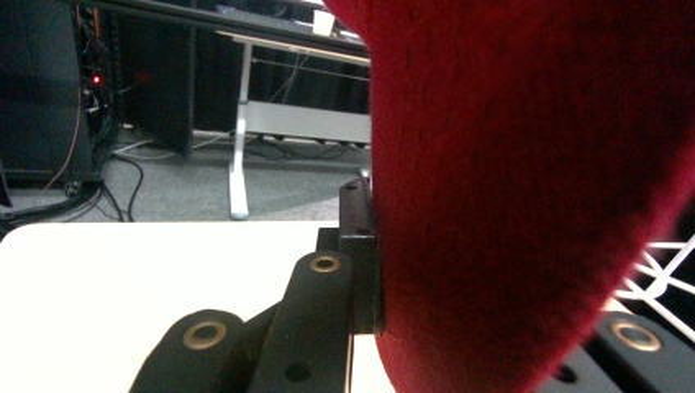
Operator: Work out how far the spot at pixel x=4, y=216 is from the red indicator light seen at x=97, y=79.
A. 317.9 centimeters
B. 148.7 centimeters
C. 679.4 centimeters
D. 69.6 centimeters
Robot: D.
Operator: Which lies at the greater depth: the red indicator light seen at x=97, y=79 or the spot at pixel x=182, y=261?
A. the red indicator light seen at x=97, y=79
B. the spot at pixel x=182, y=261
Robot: A.
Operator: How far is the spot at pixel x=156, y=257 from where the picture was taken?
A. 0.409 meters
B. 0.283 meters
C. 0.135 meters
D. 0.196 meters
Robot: A.
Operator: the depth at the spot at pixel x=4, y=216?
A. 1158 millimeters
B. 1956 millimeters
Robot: A.
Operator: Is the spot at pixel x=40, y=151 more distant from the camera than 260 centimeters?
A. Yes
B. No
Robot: B.
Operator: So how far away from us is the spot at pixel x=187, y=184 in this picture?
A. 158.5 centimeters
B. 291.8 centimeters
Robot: A.
